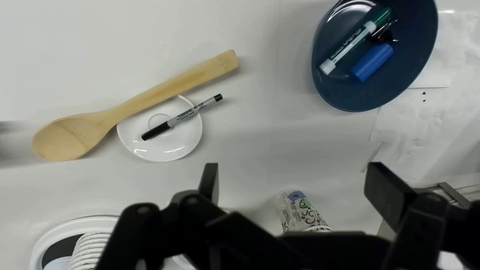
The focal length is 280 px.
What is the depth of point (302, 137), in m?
0.49
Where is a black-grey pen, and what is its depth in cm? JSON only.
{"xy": [184, 116], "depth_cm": 39.4}
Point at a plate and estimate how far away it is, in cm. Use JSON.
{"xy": [184, 140], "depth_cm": 43.6}
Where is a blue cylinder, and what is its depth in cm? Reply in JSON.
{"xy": [372, 62], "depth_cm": 40.5}
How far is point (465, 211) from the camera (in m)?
0.11
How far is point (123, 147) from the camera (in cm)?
43.0
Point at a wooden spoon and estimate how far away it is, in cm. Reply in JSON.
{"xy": [74, 131], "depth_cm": 37.7}
